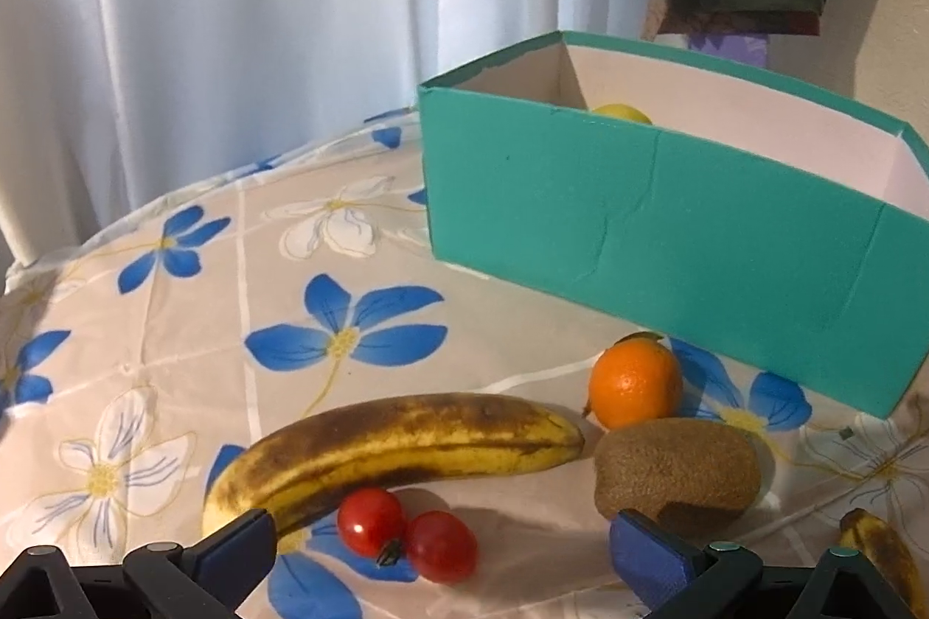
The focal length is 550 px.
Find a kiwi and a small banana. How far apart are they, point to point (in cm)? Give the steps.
Kiwi: pixel (690, 474), depth ≈ 18.2 cm
Small banana: pixel (297, 471), depth ≈ 20.2 cm
Offset in the image plane ≈ 14.3 cm
Depth offset = 20.2 − 18.2 = 2.0 cm
Total distance = √(offset in the image plane² + depth offset²) = √(14.3² + 2.0²) = 14.4 cm
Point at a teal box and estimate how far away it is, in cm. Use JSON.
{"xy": [780, 225], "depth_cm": 20.0}
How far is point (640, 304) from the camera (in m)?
0.273
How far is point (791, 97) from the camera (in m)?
0.307
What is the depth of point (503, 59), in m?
0.324
